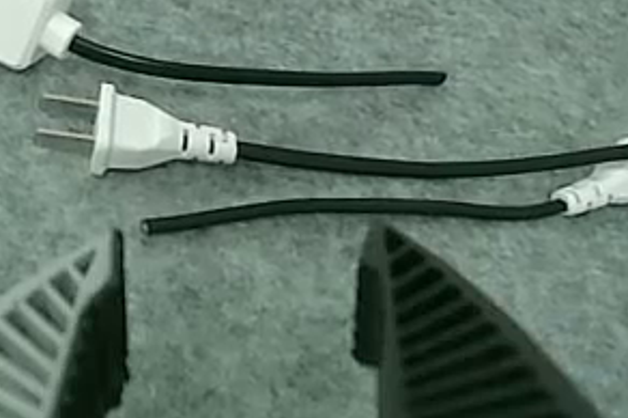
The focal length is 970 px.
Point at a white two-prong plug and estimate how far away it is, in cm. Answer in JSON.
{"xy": [134, 134], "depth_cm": 25.4}
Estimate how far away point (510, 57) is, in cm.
34.4
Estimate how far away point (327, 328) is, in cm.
24.1
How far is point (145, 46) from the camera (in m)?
0.297
